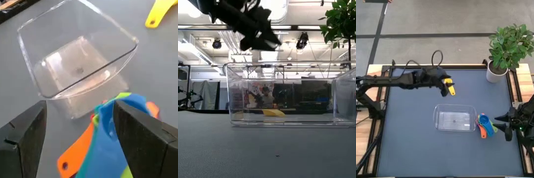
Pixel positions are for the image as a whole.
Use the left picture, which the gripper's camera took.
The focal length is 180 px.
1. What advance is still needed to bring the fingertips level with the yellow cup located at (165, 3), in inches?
about 13 in
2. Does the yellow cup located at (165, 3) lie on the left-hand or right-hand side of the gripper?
right
